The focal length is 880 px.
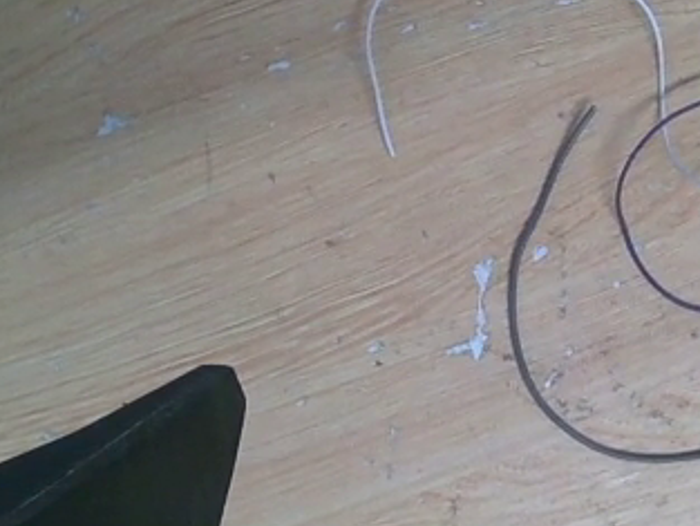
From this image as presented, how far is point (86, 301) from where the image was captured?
1.153 ft

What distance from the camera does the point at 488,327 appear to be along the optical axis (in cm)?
34.6

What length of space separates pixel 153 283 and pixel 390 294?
91mm

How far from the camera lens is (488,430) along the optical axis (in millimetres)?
345

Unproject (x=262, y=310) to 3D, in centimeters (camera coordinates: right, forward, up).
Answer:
(-3.3, 34.9, -1.8)

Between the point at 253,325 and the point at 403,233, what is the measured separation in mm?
68

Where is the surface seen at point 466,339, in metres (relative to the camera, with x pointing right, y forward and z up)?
(0.047, 0.346, -0.030)

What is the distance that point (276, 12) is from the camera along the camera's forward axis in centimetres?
35.0

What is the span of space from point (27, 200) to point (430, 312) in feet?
0.519

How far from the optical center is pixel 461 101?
34.7 centimetres

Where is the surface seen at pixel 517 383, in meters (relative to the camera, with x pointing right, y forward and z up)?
(0.067, 0.345, -0.048)

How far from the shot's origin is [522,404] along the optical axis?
34.5cm

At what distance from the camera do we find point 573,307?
1.131 ft

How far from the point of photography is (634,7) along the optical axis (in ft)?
1.132

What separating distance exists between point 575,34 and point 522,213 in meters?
0.075

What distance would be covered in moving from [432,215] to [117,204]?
0.120 meters

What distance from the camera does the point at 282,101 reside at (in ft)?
1.146

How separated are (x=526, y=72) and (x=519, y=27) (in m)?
0.018
